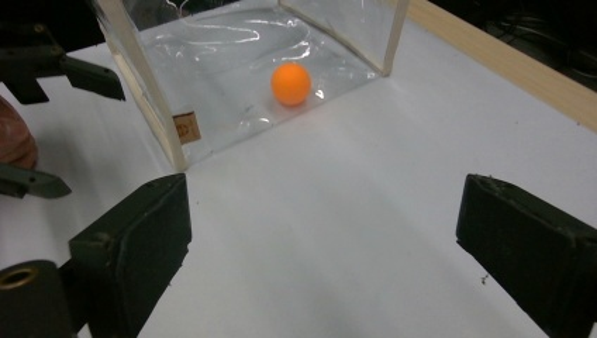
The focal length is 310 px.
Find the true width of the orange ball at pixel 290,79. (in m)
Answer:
Roughly 0.039 m.
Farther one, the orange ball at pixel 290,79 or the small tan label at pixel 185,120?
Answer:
It's the orange ball.
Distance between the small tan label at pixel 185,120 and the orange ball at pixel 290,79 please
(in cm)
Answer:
Approximately 10.9 cm.
